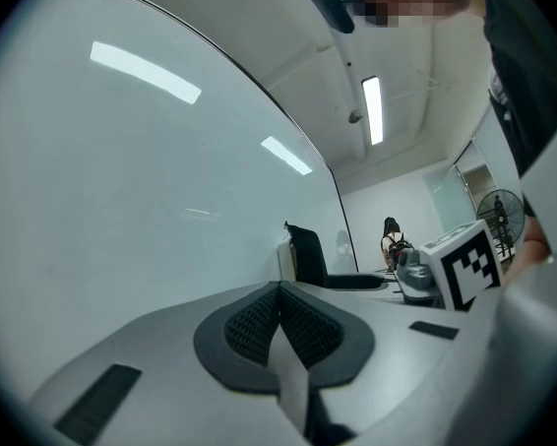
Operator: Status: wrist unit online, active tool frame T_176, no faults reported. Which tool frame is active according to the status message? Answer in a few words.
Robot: T_176
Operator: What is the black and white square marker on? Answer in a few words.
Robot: A white block-shaped object
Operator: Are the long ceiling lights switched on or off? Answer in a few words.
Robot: They are switched on
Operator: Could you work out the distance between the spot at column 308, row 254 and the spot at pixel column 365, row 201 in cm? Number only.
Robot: 355.3
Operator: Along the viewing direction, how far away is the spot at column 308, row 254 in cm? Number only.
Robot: 15.0
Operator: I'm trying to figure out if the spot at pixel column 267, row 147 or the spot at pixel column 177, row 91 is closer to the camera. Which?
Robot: spot at pixel column 177, row 91
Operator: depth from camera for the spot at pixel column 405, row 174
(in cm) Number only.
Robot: 268.7
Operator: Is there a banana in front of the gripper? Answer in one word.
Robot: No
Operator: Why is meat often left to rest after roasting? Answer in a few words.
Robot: To keep it juicy
